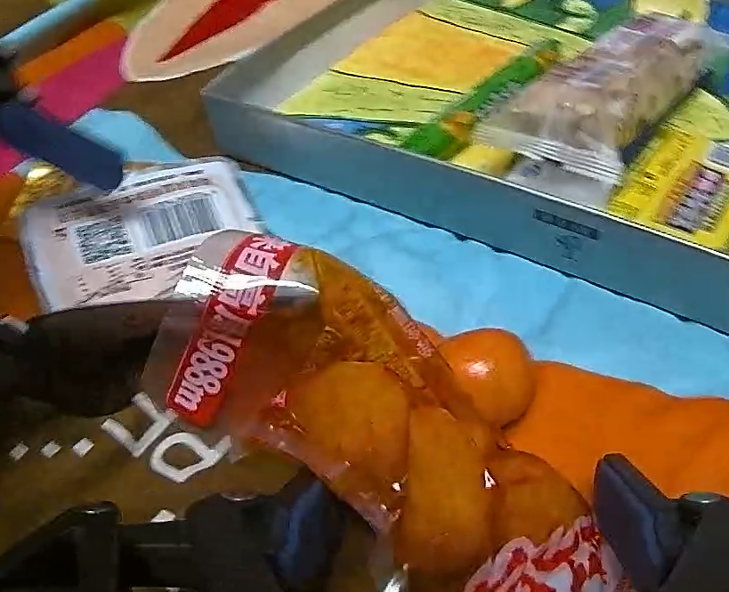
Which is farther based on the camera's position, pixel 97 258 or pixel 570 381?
pixel 97 258

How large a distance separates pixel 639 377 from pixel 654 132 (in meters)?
0.136

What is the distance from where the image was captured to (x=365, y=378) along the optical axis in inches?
5.55

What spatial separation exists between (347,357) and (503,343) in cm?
5.4

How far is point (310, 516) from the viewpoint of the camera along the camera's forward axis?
10.4 centimetres

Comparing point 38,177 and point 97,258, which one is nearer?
point 97,258

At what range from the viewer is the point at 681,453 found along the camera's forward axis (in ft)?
0.516

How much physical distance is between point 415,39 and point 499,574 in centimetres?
33.1

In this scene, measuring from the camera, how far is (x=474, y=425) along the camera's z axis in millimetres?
140

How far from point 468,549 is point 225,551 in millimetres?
59

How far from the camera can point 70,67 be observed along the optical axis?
13.51 inches

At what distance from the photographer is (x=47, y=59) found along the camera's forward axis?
34.3 centimetres

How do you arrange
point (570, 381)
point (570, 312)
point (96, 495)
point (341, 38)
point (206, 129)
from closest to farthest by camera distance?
point (96, 495)
point (570, 381)
point (570, 312)
point (206, 129)
point (341, 38)

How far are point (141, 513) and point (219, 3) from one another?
14.27 inches

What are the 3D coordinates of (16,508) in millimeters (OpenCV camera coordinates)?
(-91, 53, 148)

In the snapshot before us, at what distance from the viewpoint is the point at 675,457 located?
0.515 feet

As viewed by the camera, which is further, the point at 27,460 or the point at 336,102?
the point at 336,102

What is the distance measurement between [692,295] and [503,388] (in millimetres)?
79

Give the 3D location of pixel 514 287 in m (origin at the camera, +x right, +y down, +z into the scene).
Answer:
(0.052, -0.003, 0.226)

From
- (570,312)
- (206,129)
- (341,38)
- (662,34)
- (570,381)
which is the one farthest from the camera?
(341,38)

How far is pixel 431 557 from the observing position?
12.1 centimetres

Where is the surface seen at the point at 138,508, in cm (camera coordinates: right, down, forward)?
(-5.8, 5.2, 15.4)

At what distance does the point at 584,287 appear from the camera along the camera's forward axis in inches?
8.75
